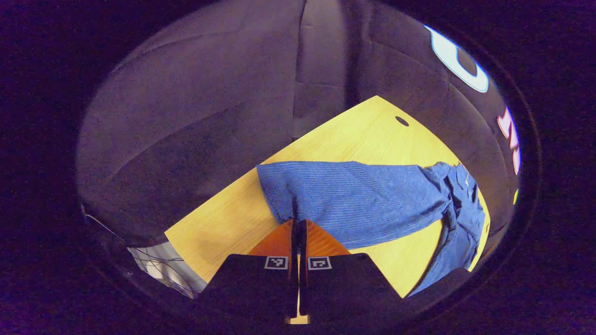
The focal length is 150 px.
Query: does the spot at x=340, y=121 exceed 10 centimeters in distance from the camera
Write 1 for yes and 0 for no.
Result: 1
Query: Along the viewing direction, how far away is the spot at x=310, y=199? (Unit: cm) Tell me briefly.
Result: The estimated depth of the spot at x=310, y=199 from the camera is 17.6 centimeters.
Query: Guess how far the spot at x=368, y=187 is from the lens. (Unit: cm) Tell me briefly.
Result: The distance between the lens and the spot at x=368, y=187 is 20.1 centimeters.
